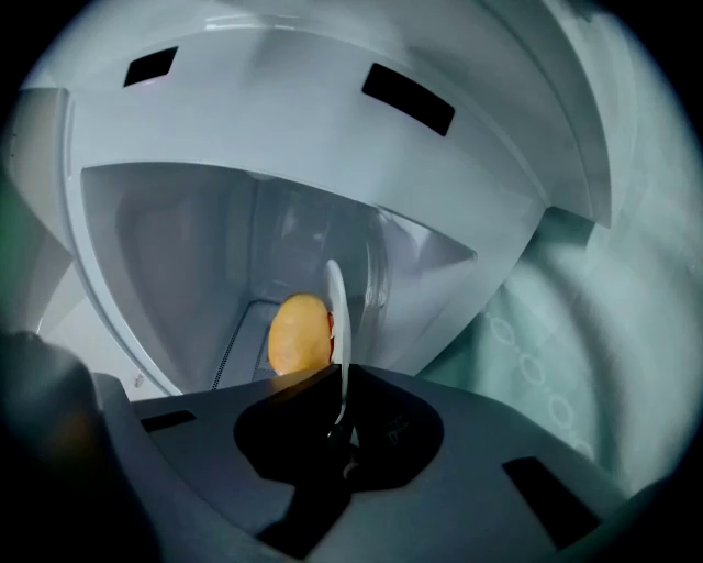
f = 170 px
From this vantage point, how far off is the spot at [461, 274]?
0.06m
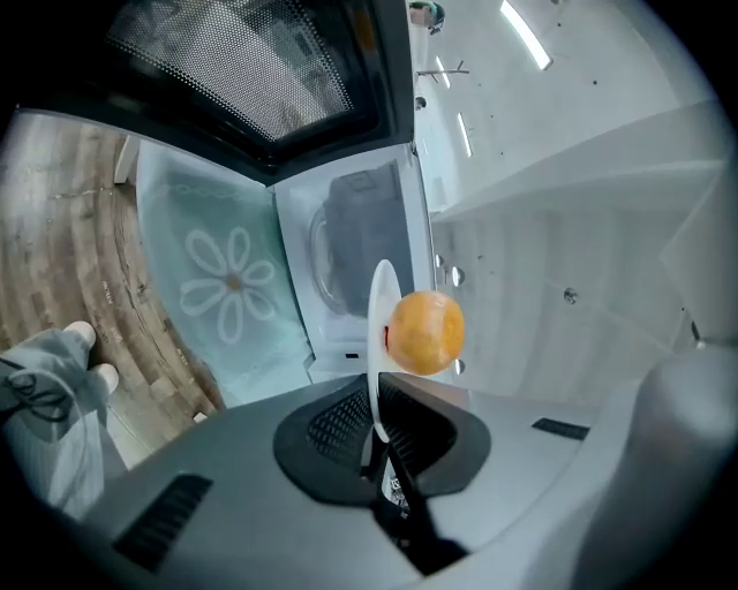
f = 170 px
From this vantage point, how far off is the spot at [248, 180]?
0.21m
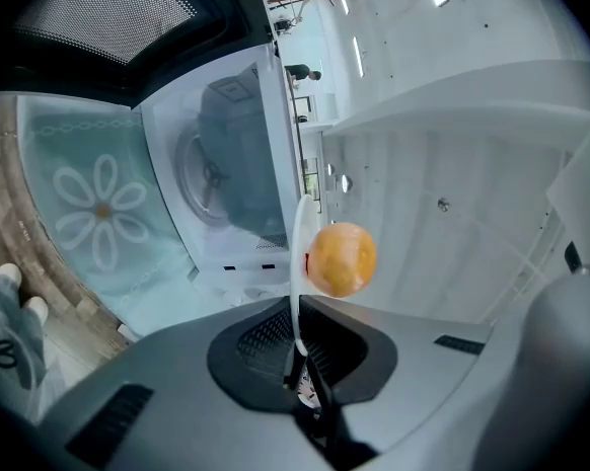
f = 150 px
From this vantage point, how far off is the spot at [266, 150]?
0.41m
